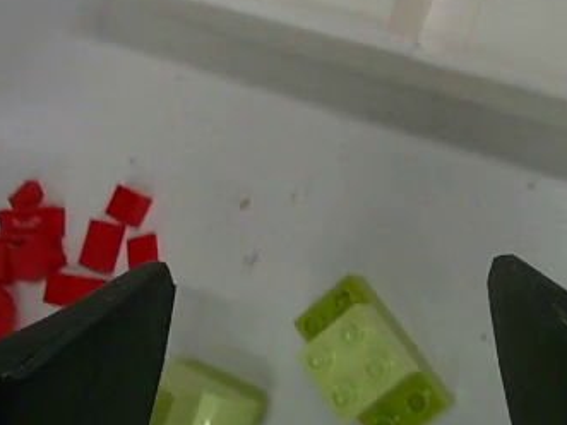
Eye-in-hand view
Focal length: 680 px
Operator: the surface at x=83, y=239 or the surface at x=256, y=412 nearer to camera
Robot: surface at x=256, y=412
Operator: How far from the camera would you say the surface at x=441, y=132 is? In centimeters, please.
Robot: 28.4
Operator: Camera distance of the surface at x=144, y=26? In centimeters, please.
Robot: 36.2
Operator: I want to know how far the surface at x=244, y=201 is from the camera. In centimeters, please.
Robot: 31.9
